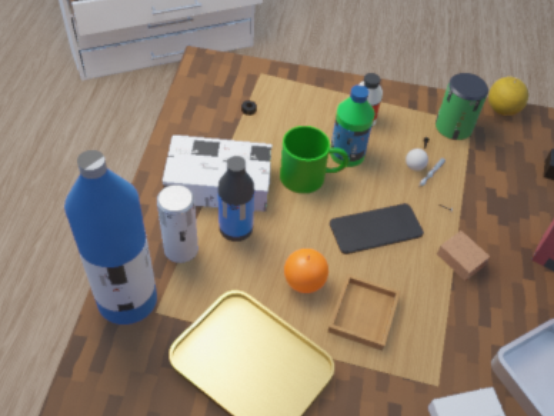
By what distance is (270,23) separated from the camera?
2.619 meters

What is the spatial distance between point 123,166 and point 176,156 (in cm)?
107.4

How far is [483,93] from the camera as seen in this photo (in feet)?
3.807

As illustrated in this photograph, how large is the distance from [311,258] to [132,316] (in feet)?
0.906

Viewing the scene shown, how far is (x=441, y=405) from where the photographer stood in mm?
883

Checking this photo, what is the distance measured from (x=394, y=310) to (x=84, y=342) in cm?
45.8

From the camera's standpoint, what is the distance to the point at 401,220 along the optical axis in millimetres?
1101

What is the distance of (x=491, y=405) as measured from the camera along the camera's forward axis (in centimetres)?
88.6

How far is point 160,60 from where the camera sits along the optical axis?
2400mm

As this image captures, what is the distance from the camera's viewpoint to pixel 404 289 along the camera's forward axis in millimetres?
1027

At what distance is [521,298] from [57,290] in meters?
1.285

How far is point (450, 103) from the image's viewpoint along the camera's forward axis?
1.182 m

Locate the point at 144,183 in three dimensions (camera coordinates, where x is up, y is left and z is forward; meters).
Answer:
(0.041, 0.225, 1.134)

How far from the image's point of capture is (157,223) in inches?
42.66

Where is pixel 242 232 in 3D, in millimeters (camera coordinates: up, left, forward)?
(-39, 56, 1049)

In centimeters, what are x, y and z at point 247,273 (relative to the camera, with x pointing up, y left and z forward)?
(-10.4, 4.6, 103.1)
